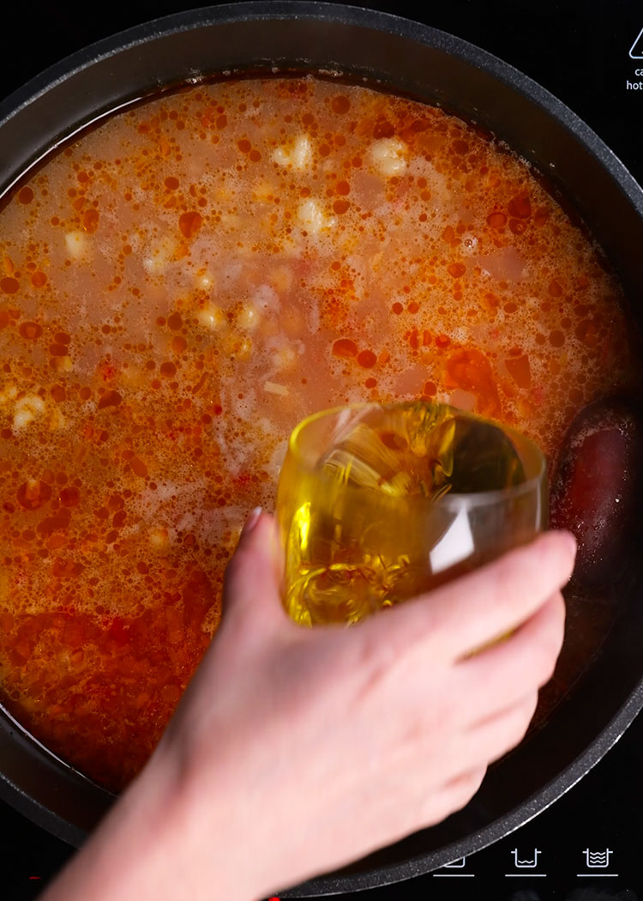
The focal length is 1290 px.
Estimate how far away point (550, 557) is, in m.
0.356
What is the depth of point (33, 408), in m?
0.517
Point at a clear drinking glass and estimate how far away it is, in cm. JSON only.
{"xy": [398, 504], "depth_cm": 38.5}
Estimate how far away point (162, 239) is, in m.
0.514
